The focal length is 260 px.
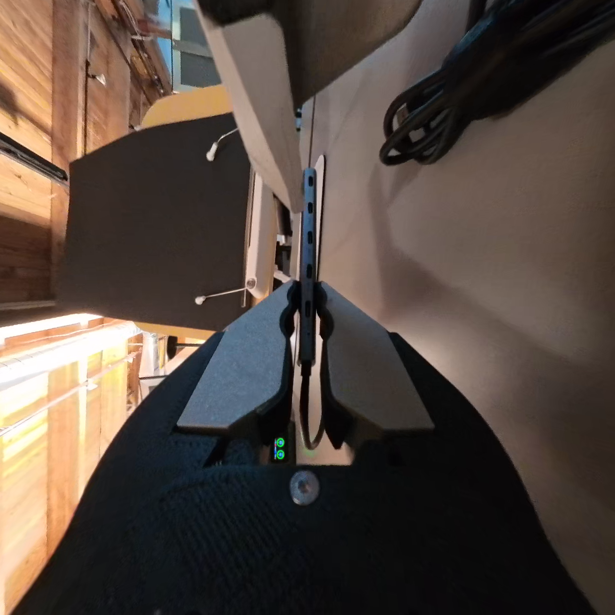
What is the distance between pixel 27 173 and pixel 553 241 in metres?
4.665

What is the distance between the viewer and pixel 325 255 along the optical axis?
0.339 metres

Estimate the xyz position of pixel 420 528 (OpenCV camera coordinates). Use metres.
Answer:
(0.019, 0.038, 0.045)

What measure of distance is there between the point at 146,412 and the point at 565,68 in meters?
0.160

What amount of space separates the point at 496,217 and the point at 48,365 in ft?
11.220

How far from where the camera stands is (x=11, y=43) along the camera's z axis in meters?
2.687

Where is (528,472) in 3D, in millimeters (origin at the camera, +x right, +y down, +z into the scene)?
(71, 53, 83)

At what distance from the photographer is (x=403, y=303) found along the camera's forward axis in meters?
0.158

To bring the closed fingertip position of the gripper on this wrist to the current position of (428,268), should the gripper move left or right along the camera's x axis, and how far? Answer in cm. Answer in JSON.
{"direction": "right", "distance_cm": 6.5}

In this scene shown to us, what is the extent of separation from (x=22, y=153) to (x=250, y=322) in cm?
378.4

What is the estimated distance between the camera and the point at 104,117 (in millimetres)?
4287

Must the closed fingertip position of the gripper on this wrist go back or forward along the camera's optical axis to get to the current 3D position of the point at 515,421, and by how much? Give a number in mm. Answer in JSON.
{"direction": "back", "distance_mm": 64}

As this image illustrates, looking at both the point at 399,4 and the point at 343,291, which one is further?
the point at 343,291

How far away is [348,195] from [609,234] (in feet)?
0.735

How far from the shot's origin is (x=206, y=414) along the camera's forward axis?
0.219ft

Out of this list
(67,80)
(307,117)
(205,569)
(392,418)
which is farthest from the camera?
(67,80)

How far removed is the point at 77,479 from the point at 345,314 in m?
5.376

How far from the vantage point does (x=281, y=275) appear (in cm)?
38.2

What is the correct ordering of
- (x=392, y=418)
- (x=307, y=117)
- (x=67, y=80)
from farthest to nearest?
(x=67, y=80), (x=307, y=117), (x=392, y=418)

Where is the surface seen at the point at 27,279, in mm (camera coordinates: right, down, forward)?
(-3330, -330, 3071)

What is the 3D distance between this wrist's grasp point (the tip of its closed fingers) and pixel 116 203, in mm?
434

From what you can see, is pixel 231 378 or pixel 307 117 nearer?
pixel 231 378

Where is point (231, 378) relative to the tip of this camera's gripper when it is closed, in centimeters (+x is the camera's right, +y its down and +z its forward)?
(-2.2, 3.6, -7.5)

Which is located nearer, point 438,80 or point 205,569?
point 205,569

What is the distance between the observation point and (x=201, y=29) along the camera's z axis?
2.359ft

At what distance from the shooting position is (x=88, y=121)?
12.907ft

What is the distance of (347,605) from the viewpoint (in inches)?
1.47
